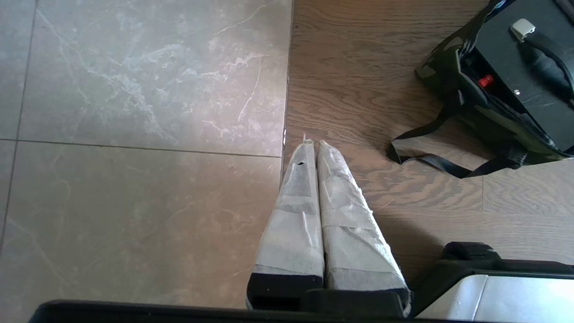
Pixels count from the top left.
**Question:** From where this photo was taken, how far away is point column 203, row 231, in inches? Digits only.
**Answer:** 24.5

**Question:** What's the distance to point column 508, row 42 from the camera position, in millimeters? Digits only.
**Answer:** 492

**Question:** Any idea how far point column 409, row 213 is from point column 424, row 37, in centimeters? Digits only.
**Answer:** 40.1

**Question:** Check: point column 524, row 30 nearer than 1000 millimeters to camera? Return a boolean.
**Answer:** True

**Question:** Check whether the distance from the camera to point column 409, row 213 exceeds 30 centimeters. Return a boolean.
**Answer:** True

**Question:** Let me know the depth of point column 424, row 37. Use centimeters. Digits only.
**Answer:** 65.1

